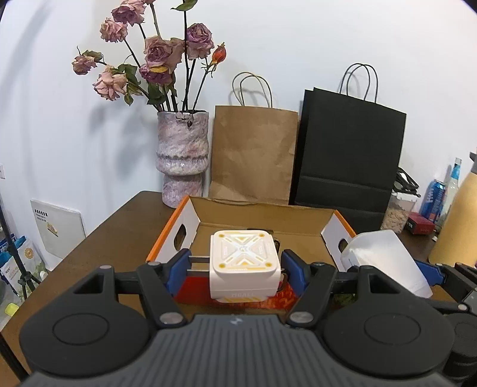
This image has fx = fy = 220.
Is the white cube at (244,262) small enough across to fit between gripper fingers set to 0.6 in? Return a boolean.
False
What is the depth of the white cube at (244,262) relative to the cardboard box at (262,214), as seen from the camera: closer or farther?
Closer.
